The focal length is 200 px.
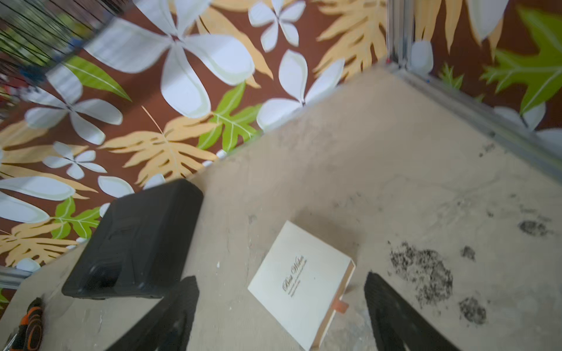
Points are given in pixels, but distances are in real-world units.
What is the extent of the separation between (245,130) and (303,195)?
239 mm

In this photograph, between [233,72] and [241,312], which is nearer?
[241,312]

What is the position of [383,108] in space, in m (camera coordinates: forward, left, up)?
(0.342, -0.180, 0.107)

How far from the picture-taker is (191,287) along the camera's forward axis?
0.297 feet

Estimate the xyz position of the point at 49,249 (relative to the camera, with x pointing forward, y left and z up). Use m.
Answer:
(0.579, 0.680, -0.205)

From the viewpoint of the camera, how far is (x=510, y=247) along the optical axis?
18.9 cm

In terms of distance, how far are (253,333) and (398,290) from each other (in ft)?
0.58

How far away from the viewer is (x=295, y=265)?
0.23 metres

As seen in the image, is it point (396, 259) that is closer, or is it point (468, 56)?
point (396, 259)

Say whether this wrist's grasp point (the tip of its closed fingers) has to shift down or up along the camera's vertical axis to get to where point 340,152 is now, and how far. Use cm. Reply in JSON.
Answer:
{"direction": "up", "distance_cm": 8.6}

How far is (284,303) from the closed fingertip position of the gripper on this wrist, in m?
0.14

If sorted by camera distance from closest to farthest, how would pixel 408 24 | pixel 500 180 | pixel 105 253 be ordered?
pixel 500 180 < pixel 105 253 < pixel 408 24

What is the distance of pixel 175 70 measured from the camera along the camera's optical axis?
0.36m

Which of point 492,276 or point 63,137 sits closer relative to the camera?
point 492,276

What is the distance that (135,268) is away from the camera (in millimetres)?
297

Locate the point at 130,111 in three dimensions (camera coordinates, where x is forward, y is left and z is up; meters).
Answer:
(0.386, 0.293, 0.117)

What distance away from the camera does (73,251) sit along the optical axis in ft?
1.76

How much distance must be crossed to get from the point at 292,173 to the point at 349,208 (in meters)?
0.12

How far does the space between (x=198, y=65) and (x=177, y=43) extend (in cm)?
4.2

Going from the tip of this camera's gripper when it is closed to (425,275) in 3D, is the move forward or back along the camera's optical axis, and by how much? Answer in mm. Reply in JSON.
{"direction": "forward", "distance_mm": 110}

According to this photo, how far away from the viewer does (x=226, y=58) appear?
14.50 inches

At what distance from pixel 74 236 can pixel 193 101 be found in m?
0.54

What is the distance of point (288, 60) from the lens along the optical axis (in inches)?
15.70

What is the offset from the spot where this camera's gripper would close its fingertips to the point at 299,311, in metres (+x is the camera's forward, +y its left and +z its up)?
(0.110, -0.020, -0.082)

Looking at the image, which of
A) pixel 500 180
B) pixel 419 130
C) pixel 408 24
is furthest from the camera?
pixel 408 24

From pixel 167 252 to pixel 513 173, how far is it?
46.5cm

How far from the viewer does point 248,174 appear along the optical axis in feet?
1.31
